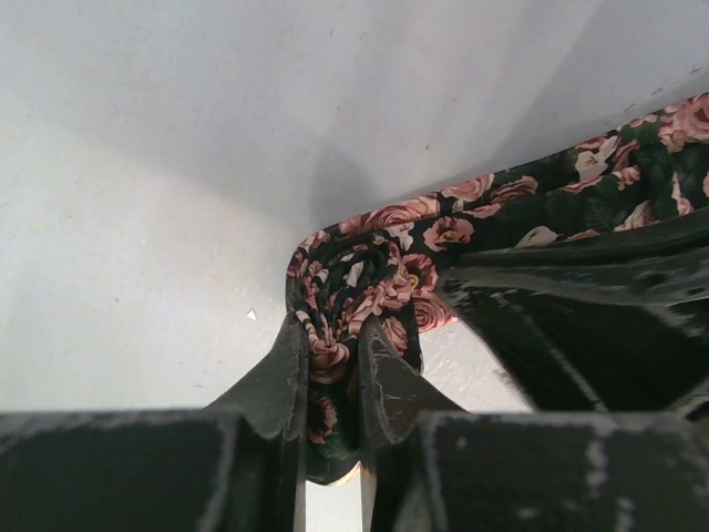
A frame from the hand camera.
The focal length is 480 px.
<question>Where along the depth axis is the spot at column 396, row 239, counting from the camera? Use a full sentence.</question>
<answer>From where the picture was taken, the spot at column 396, row 239 is about 0.173 meters away.</answer>
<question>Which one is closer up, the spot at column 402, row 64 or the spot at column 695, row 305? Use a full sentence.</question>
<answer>In the depth comparison of the spot at column 402, row 64 and the spot at column 695, row 305, the closer one is the spot at column 695, row 305.</answer>
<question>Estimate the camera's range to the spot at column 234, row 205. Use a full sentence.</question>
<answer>Along the camera's viewing axis, the spot at column 234, row 205 is 0.171 meters out.</answer>
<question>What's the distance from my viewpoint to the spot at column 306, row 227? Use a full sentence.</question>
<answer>The distance from the camera to the spot at column 306, row 227 is 0.179 meters.</answer>
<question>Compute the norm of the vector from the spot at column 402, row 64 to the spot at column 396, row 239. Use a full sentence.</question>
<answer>The estimated distance from the spot at column 396, row 239 to the spot at column 402, row 64 is 0.060 meters.</answer>
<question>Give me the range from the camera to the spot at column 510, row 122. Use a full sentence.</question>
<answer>The range from the camera to the spot at column 510, row 122 is 0.175 meters.</answer>
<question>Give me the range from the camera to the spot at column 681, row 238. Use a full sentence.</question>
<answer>The image puts the spot at column 681, row 238 at a depth of 0.124 meters.</answer>
